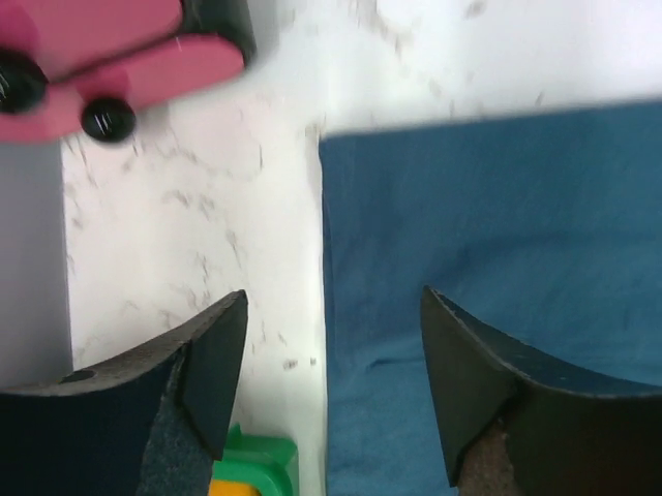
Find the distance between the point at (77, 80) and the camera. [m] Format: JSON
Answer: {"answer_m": 0.213}
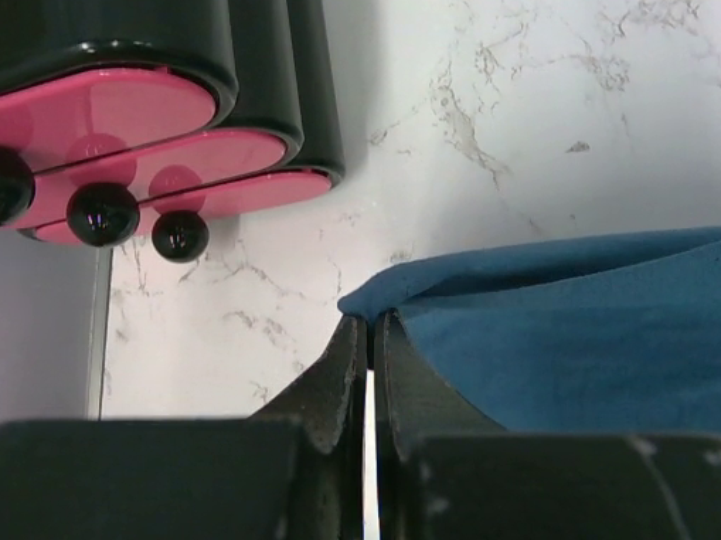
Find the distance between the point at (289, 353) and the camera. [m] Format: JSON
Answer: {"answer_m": 0.325}
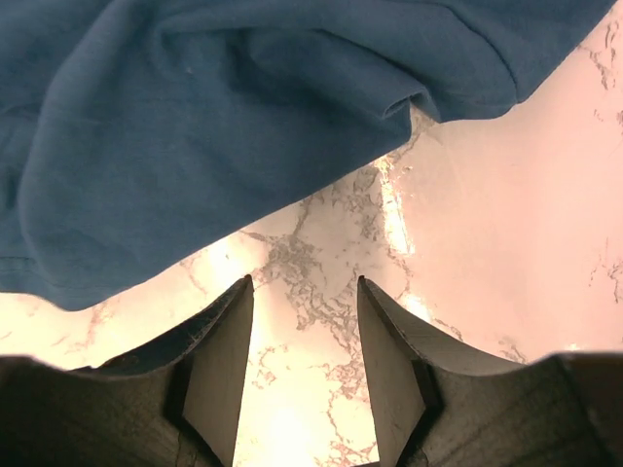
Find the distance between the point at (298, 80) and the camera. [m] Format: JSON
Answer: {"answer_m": 0.140}
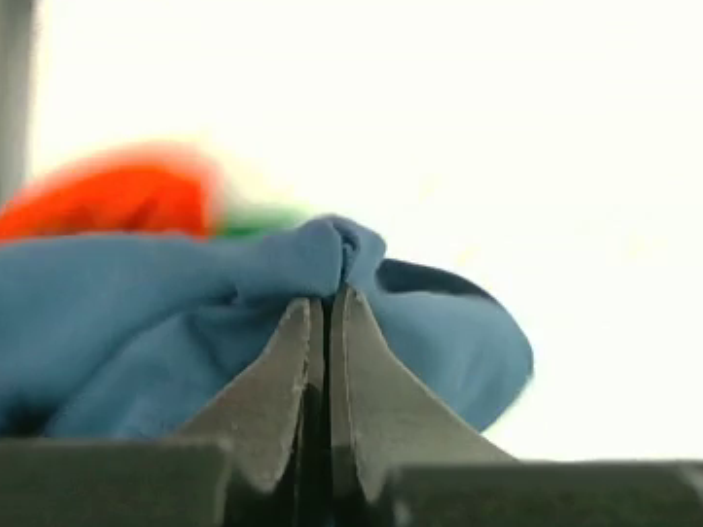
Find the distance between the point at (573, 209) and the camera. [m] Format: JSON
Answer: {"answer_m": 0.515}
